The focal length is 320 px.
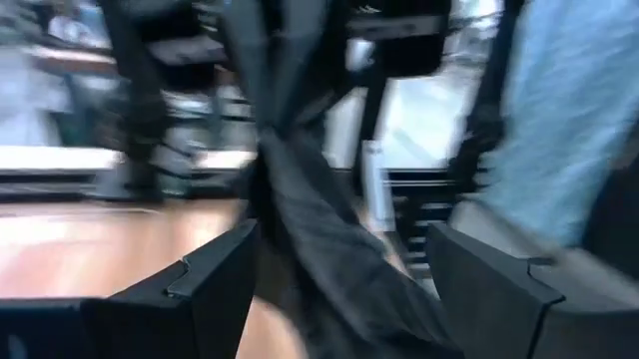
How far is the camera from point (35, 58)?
1.311 meters

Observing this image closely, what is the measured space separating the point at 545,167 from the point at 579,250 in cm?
58.7

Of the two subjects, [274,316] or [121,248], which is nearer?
[274,316]

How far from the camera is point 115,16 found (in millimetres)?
379

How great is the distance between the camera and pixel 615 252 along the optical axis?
183.1cm

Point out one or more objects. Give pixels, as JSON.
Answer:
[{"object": "hanging dark cloth", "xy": [311, 229]}]

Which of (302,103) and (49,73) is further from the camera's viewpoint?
(49,73)

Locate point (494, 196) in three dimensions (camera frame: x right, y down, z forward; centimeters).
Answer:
(142.5, 11.4, 265.1)

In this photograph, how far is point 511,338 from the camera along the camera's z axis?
0.221 feet

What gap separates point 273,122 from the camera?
0.462 feet

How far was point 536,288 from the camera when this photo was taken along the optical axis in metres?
0.063

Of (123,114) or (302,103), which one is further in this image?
(123,114)

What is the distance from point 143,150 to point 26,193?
18.9 centimetres

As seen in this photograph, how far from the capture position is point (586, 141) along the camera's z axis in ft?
6.506

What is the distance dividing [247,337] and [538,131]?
2606 mm

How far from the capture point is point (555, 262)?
194.0 centimetres

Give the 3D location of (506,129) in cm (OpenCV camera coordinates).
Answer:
(37.0, -10.8, 64.4)

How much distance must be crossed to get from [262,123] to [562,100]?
260.5cm
